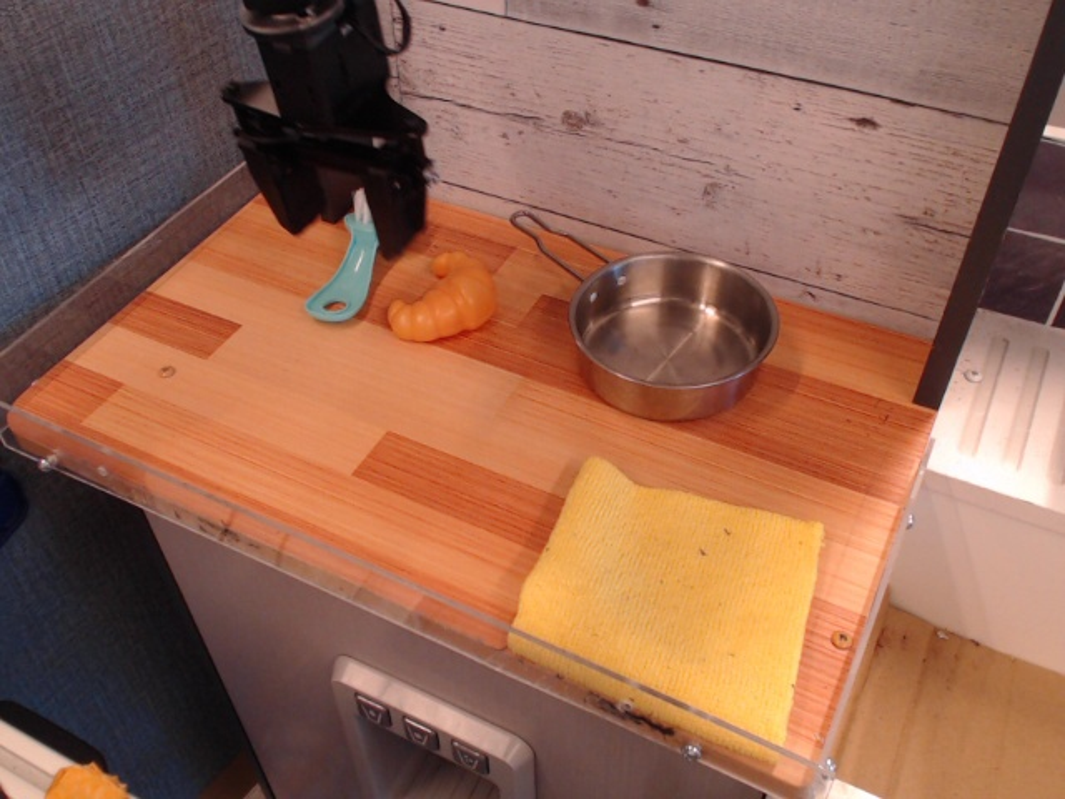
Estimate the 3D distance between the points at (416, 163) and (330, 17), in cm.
6.5
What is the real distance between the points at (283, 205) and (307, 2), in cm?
10.7
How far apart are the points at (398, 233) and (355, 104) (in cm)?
5.7
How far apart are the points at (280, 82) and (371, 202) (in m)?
0.059
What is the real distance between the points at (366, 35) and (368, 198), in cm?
6.6
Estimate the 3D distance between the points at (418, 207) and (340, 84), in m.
0.066
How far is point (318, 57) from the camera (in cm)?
39.5
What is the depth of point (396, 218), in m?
0.433
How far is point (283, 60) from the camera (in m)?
0.399
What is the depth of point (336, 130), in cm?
41.4
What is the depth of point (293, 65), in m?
0.399
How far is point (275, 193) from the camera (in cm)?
45.7
